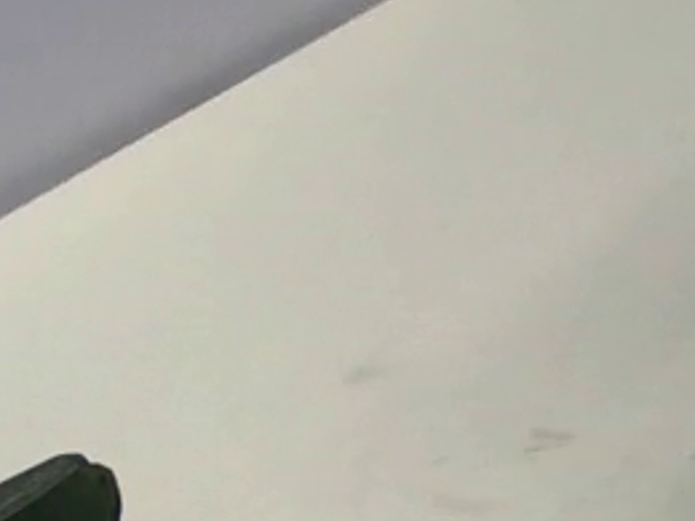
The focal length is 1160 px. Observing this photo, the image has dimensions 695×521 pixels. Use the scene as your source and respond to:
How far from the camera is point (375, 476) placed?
0.500m

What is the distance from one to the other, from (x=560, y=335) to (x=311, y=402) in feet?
0.394

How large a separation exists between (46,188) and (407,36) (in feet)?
0.782

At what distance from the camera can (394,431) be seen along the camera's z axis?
1.693ft

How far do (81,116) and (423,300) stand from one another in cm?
26.1

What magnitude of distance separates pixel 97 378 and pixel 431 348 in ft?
0.560

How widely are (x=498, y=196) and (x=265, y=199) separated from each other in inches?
5.27

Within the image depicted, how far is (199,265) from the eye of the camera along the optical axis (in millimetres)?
635

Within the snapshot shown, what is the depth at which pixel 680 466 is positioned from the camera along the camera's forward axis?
0.461 m

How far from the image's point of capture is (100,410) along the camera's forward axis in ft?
1.891

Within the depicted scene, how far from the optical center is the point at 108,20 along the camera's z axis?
693 millimetres

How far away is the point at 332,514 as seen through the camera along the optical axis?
0.492 m

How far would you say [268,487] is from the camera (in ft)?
1.684

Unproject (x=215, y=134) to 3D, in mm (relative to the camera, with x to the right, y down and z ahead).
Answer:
(-76, -74, 715)

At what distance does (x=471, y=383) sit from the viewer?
524 mm

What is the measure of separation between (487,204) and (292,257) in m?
0.106

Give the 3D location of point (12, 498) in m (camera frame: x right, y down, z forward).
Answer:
(-0.035, 0.025, 0.126)

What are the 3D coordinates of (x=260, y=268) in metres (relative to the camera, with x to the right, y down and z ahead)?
(-0.043, 0.005, 0.620)
